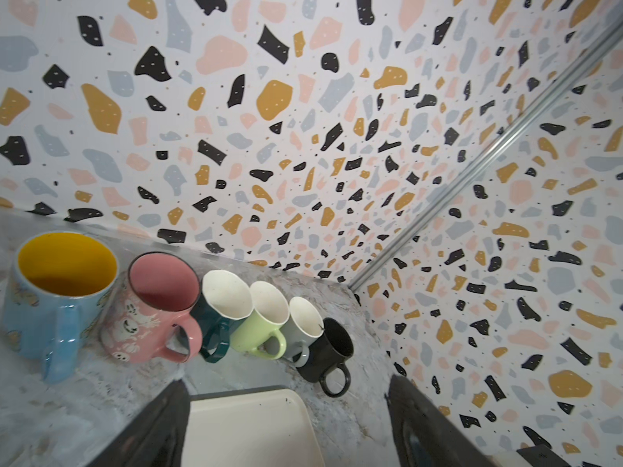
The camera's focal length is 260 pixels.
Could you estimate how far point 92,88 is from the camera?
33.3 cm, roughly.

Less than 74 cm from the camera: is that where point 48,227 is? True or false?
True.

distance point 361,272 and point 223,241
Around 55.0 cm, point to point.

